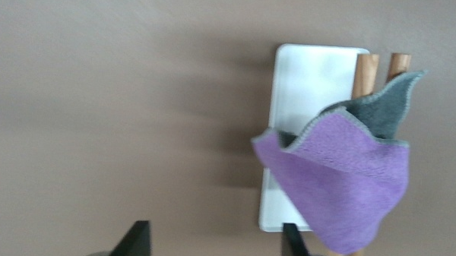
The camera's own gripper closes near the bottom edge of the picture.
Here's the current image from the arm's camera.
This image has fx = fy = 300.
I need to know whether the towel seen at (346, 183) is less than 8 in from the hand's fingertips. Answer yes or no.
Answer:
Yes.
